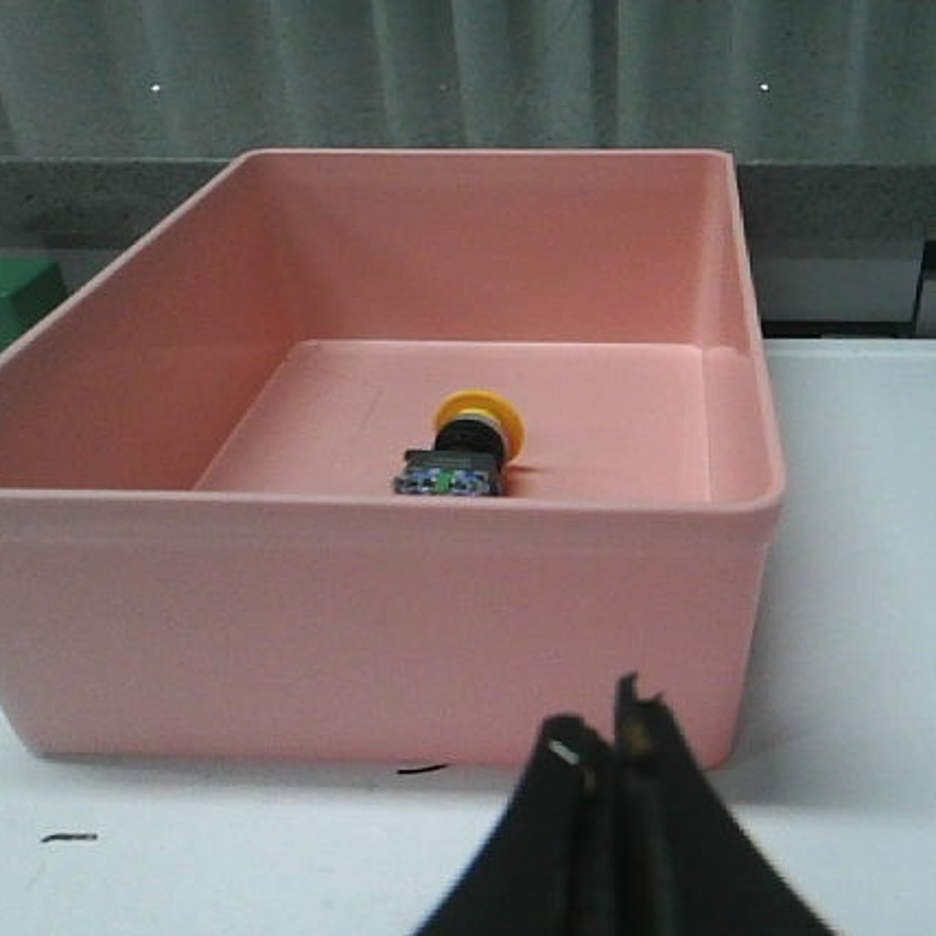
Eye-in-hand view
Prompt: How far does the TCP still need to travel forward to reach the level of the pink bin @ [335, 602], in inches? Digits only.
Response: 6.3

Prompt: For alignment with the pink bin @ [335, 602], what lateral step should the arm take, in inches? Digits only. Positive means left.
Response: +2.8

